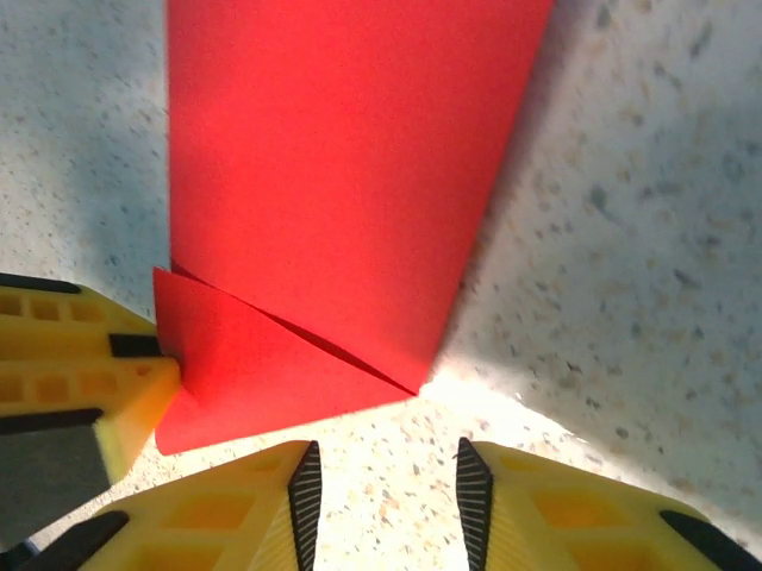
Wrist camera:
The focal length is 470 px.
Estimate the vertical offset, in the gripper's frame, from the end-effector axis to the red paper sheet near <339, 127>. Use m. up 0.057 meters
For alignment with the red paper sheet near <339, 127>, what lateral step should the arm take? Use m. left 0.012 meters
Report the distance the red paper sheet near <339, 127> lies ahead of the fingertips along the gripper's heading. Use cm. 5.3 centimeters
